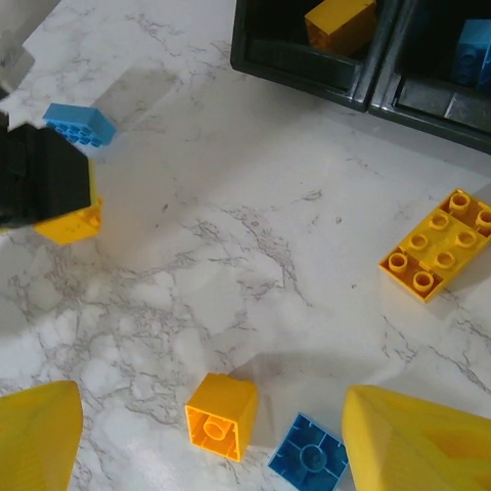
For moving the yellow lego seen at (222, 408) to the light blue lego seen at (85, 127), state the direction in the image: up or down.
Up.
Would a person carrying the light blue lego seen at (85, 127) over to the yellow lego seen at (222, 408) have to move it toward the right or the left side of the photo?
Right.
Measured from the camera, is the light blue lego seen at (85, 127) closer or farther than the yellow lego seen at (222, 408)?
Farther.
Is the yellow lego seen at (222, 408) narrow enough to be grasped by fingers that can open only to 0.7 in? (yes/no)
No.
